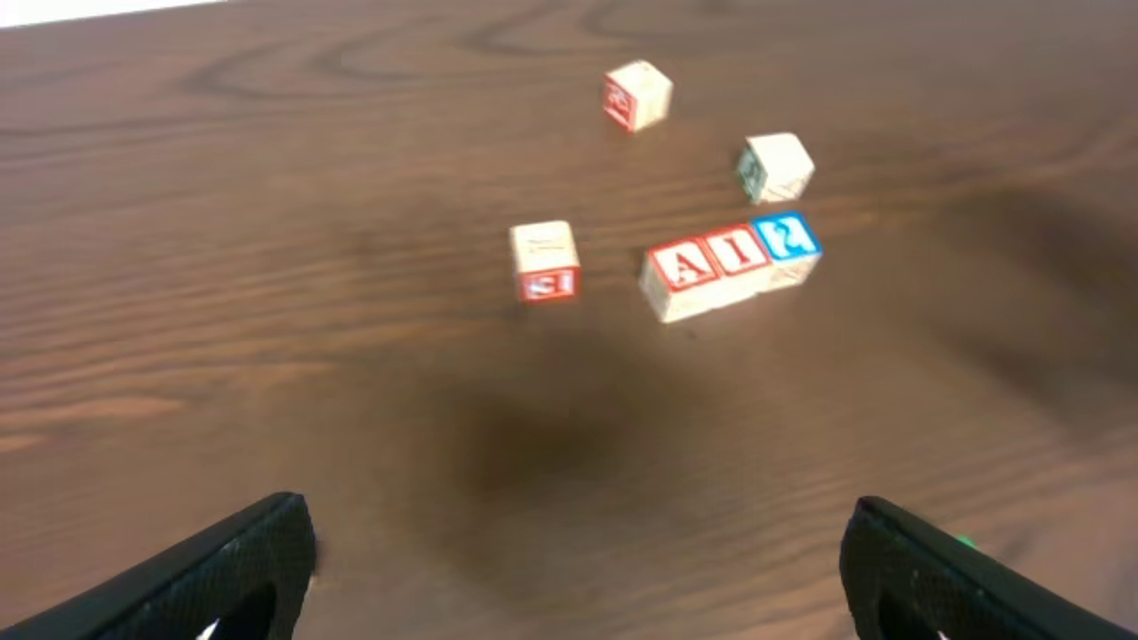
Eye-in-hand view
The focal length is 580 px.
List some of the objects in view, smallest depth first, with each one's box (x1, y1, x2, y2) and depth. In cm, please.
1. white letter cube: [640, 236, 724, 324], 29.4 cm
2. white letter cube: [510, 220, 580, 302], 29.5 cm
3. white letter cube: [702, 224, 775, 308], 30.0 cm
4. white letter cube: [750, 212, 823, 292], 30.8 cm
5. white letter cube: [738, 133, 814, 204], 33.8 cm
6. white letter cube: [603, 60, 672, 132], 36.6 cm

